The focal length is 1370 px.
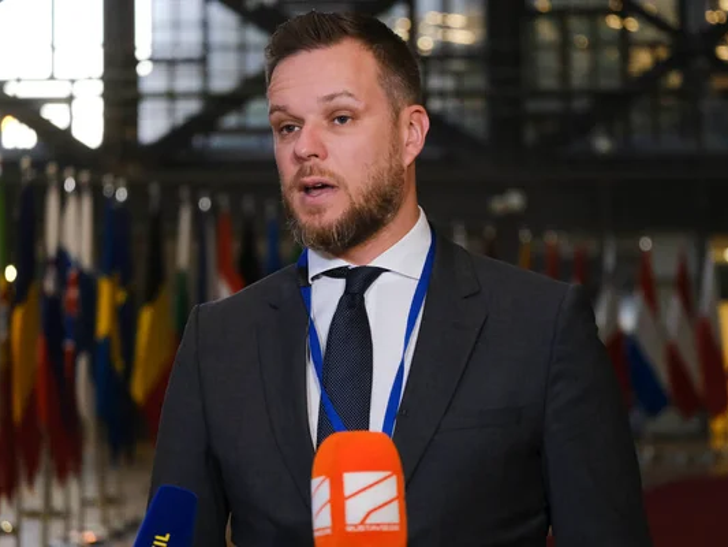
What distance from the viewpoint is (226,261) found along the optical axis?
38.6 ft

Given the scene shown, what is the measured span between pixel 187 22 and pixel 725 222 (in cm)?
666

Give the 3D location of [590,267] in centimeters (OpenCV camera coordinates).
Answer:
(290, -8, 1748)

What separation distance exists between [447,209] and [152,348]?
545cm

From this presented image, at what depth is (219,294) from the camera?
38.3ft

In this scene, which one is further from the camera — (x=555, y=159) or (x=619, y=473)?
(x=555, y=159)

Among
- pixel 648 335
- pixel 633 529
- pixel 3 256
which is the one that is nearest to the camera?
pixel 633 529

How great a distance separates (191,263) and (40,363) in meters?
3.29

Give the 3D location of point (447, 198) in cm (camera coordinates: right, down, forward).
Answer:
(93, -83, 1527)

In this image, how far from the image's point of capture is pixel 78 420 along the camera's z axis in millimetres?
9387

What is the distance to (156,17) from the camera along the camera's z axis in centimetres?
1537

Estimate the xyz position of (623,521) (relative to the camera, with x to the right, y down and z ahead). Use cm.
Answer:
(32, 30, 168)

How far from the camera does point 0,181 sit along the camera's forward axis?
8.37 meters

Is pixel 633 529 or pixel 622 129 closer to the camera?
pixel 633 529

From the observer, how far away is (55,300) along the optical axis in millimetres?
8918

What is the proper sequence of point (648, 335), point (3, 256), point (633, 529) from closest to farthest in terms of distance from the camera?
point (633, 529) < point (3, 256) < point (648, 335)

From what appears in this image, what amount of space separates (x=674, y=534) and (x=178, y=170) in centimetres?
932

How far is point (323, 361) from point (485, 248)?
40.7ft

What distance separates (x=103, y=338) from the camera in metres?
9.88

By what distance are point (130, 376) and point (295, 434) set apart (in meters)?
9.07

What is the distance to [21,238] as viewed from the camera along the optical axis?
8.39 m

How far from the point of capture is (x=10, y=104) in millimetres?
14207

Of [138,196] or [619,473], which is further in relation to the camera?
[138,196]
